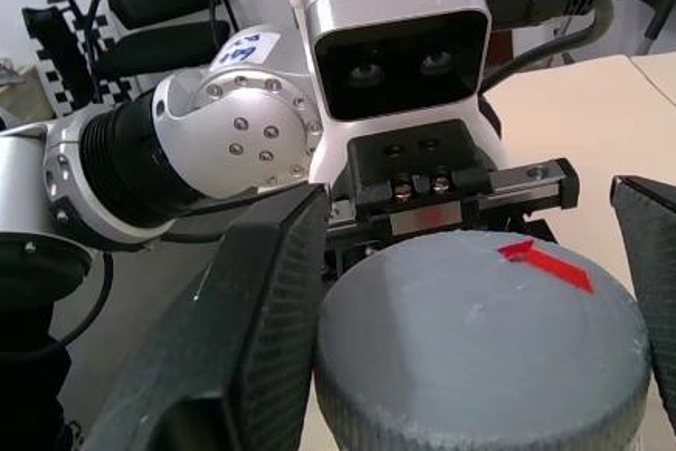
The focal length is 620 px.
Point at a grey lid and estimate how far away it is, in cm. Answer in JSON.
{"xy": [482, 378], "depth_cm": 7.5}
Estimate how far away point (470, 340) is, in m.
0.08
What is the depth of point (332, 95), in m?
0.16
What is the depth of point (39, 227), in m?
0.26
